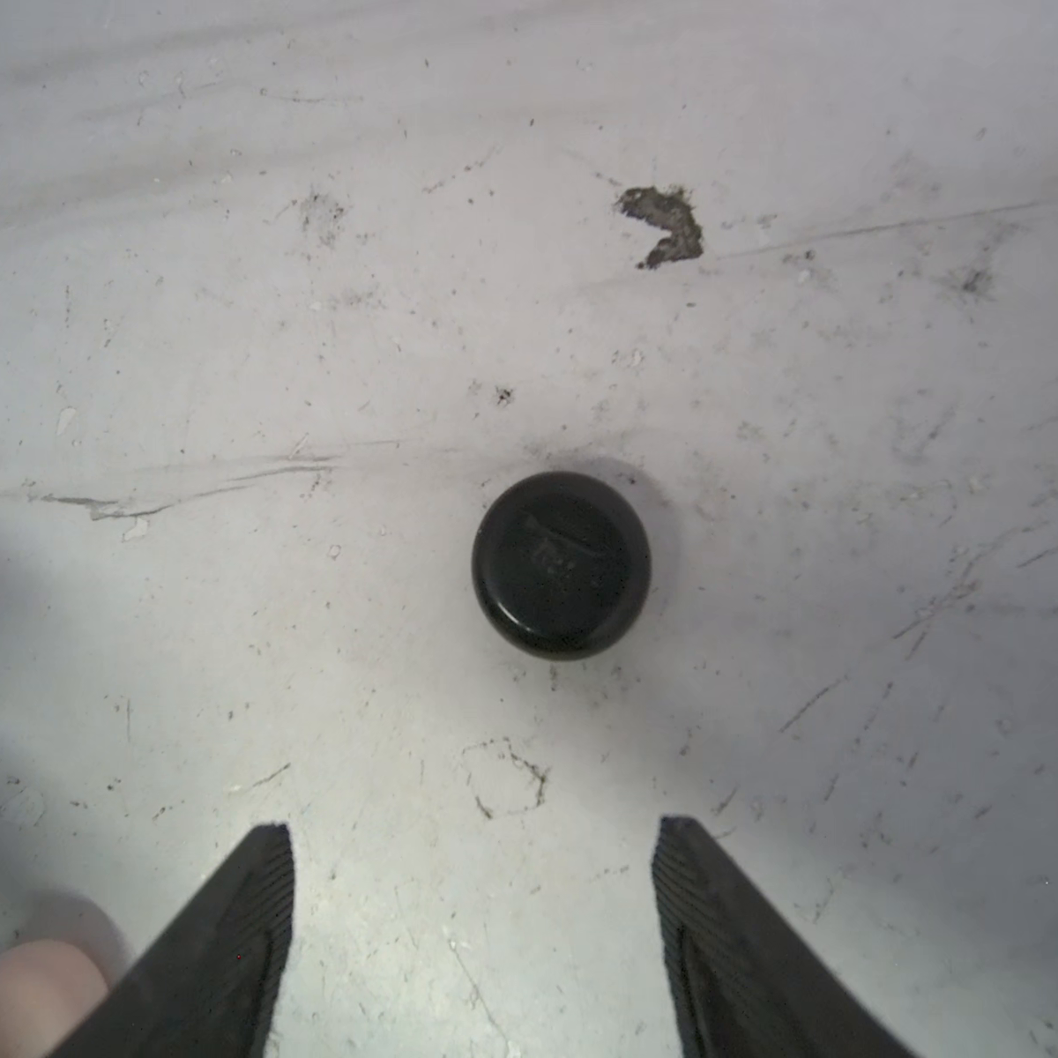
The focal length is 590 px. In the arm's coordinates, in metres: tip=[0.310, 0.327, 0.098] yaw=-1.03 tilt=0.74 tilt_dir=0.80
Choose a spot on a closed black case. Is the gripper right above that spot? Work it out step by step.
Closed black case: pixel (562, 562)
Spot straight below the gripper: (525, 769)
Gap right in the image ≈ 0.015 m
Gap up in the image ≈ 0.052 m
Image right, in the arm's axes = (cos(yaw), sin(yaw)) = (cos(-1.03), sin(-1.03)) = (0.515, -0.857)
Image up, in the arm's axes = (-sin(yaw), cos(yaw)) = (0.857, 0.515)
Move = gap right × image right + gap up × image up = 0.015 × (0.515, -0.857) + 0.052 × (0.857, 0.515) = (0.052, 0.014) m
Goal = tip + move = (0.310, 0.327) + (0.052, 0.014) = (0.362, 0.341) m
Distance to move = √(0.052² + 0.014²) = 0.054 m
Lined up (within 0.02 m)? 0.054 ≥ 0.02, so no
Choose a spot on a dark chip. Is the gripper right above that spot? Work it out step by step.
Dark chip: pixel (666, 217)
Spot straight below the gripper: (525, 769)
Gap right in the image ≈ 0.052 m
Gap up in the image ≈ 0.158 m
Image right, in the arm's axes = (cos(yaw), sin(yaw)) = (cos(-1.03), sin(-1.03)) = (0.515, -0.857)
Image up, in the arm's axes = (-sin(yaw), cos(yaw)) = (0.857, 0.515)
Move = gap right × image right + gap up × image up = 0.052 × (0.515, -0.857) + 0.158 × (0.857, 0.515) = (0.162, 0.037) m
Goal = tip + move = (0.310, 0.327) + (0.162, 0.037) = (0.472, 0.364) m
Distance to move = √(0.162² + 0.037²) = 0.166 m
Lined up (within 0.02 m)? 0.166 ≥ 0.02, so no
